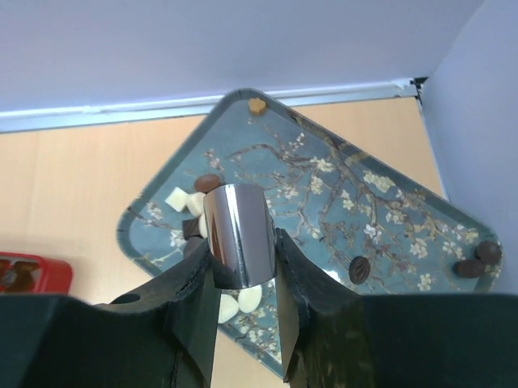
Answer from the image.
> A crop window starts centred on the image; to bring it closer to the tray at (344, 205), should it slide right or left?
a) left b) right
b
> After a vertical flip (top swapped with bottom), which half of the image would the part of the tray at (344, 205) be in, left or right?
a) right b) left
a
